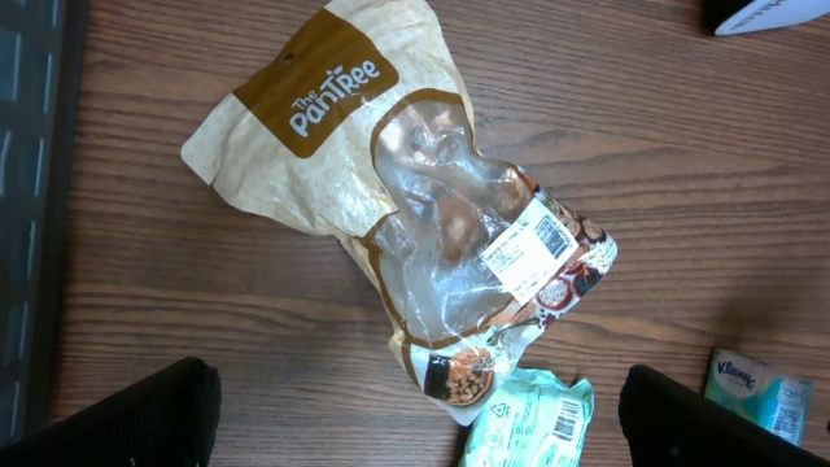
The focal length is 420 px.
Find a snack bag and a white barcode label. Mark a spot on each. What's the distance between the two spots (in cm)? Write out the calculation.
Snack bag: at (332, 148), depth ≈ 19.9 cm
White barcode label: at (534, 247), depth ≈ 23.2 cm
Offset in the image plane ≈ 11.5 cm
Depth offset = 23.2 − 19.9 = 3.3 cm
Distance = √(offset in the image plane² + depth offset²) = √(11.5² + 3.3²) = 12.0 cm
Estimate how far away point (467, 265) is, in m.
0.23
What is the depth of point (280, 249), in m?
0.25
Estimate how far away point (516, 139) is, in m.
0.27
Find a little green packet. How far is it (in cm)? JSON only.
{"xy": [534, 417], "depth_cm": 25.8}
